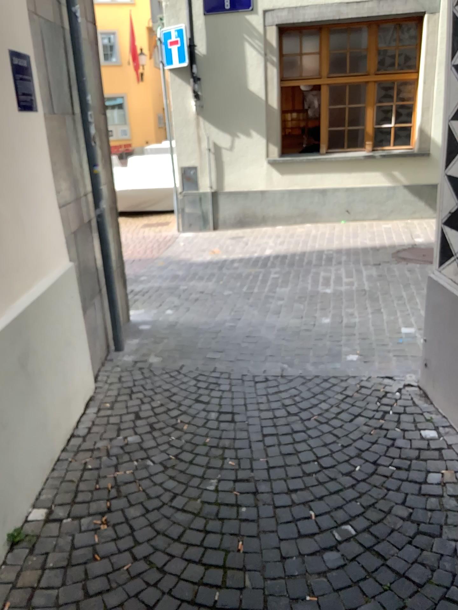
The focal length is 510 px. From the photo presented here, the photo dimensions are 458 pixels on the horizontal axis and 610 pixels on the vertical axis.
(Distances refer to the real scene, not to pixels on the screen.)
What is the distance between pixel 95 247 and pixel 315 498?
236cm

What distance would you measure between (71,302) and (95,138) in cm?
126

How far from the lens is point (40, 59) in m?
2.82

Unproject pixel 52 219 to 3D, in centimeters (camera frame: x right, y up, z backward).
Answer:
(-98, 44, -288)

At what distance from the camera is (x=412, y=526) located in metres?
2.09

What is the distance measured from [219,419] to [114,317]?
5.20 ft

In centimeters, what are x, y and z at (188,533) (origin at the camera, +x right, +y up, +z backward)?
(-16, -97, -212)

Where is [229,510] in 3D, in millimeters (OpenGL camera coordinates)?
(4, -929, -2254)

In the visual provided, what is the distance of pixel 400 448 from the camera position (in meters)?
2.62

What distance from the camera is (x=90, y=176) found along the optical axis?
364 cm

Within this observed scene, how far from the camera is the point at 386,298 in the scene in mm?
4922

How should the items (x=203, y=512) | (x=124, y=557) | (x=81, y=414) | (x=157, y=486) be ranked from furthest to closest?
1. (x=81, y=414)
2. (x=157, y=486)
3. (x=203, y=512)
4. (x=124, y=557)

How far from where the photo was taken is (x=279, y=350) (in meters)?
3.96

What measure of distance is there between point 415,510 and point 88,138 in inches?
117

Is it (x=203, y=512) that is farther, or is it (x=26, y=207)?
(x=26, y=207)

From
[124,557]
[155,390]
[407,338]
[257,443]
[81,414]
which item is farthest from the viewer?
[407,338]

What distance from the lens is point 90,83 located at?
11.3ft

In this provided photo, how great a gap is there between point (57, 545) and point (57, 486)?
15.4 inches

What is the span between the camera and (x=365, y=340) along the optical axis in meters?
4.01

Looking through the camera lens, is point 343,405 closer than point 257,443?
No

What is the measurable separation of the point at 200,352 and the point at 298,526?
197 cm

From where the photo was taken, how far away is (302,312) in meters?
4.75
